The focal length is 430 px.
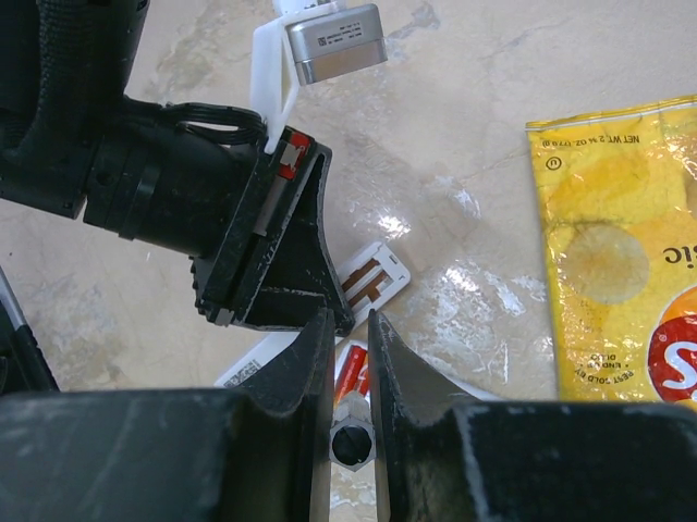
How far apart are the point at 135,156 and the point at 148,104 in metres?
0.021

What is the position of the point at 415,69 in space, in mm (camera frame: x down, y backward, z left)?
(-158, -340, -46)

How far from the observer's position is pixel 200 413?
0.033 m

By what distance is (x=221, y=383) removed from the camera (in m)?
0.322

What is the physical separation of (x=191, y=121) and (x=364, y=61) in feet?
0.251

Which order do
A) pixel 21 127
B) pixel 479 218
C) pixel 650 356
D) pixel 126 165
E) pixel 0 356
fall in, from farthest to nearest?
1. pixel 0 356
2. pixel 479 218
3. pixel 650 356
4. pixel 126 165
5. pixel 21 127

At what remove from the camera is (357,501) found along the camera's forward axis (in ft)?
0.865

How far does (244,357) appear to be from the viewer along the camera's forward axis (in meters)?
0.321

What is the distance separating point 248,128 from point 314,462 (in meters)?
0.149

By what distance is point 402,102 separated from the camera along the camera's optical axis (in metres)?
0.335

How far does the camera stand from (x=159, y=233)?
18.9cm

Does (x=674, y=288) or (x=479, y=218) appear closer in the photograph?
(x=674, y=288)

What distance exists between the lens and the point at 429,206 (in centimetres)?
30.2

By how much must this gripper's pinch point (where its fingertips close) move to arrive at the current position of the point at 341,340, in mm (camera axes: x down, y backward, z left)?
(33, -148, 10)

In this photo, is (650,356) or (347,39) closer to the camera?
(347,39)

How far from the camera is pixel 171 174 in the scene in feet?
0.585

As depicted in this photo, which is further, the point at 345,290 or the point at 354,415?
the point at 345,290

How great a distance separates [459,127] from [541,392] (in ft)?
0.618

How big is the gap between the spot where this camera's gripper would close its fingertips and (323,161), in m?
0.084

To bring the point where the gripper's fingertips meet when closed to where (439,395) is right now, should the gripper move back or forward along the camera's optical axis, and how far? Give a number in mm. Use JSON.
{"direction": "back", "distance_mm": 74}

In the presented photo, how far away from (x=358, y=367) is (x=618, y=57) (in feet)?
0.879

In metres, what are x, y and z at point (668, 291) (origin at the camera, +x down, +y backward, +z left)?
(0.013, -0.220, -0.161)

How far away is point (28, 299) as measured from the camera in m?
0.435

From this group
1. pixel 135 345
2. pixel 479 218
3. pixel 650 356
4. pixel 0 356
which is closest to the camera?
pixel 650 356

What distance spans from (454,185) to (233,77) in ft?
0.840

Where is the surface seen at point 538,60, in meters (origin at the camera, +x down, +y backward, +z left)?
(-0.148, -0.303, -0.130)

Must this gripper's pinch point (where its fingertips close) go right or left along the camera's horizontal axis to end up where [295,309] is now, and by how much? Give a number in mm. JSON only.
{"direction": "left", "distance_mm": 32}
